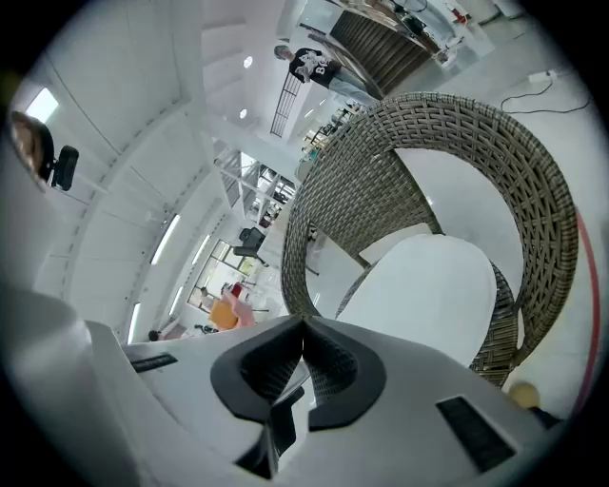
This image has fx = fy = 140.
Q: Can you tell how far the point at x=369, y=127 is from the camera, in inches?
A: roughly 7.1 in
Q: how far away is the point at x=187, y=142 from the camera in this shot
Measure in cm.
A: roughly 178.3 cm
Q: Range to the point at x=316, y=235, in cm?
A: roughly 205.0 cm
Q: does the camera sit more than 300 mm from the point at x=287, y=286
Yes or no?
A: yes
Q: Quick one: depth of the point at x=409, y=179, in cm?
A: roughly 20.7 cm
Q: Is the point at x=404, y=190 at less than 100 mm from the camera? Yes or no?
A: no
